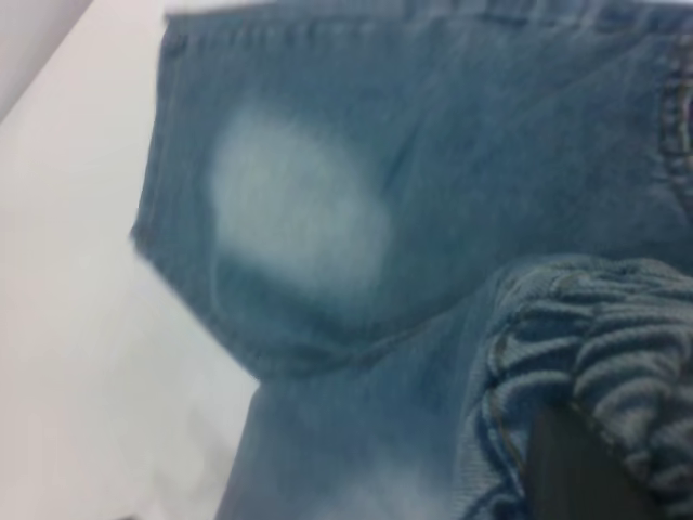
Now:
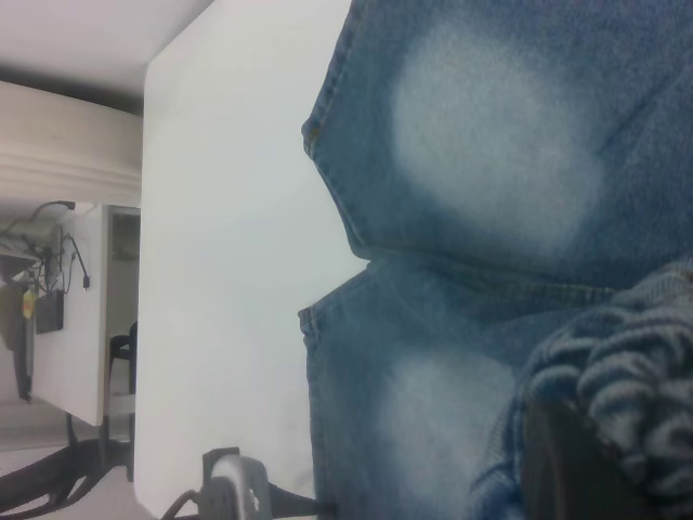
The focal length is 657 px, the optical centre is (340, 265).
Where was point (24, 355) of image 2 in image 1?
out of view
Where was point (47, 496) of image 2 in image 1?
out of view
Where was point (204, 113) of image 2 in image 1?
[19, 212]
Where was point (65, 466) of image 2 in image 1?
out of view
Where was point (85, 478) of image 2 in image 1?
out of view
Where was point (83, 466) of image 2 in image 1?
out of view
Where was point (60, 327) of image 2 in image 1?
out of view
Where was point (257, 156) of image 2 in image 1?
[78, 237]
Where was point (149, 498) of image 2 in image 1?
out of view
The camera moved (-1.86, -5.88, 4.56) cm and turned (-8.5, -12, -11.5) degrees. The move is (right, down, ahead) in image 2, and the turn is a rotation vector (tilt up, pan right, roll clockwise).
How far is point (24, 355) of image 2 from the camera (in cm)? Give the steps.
In image 1: out of view, so can't triangulate
Estimated depth ~ 268.3 cm
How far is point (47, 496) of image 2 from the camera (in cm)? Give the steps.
In image 1: out of view, so can't triangulate
Estimated depth ~ 217.2 cm
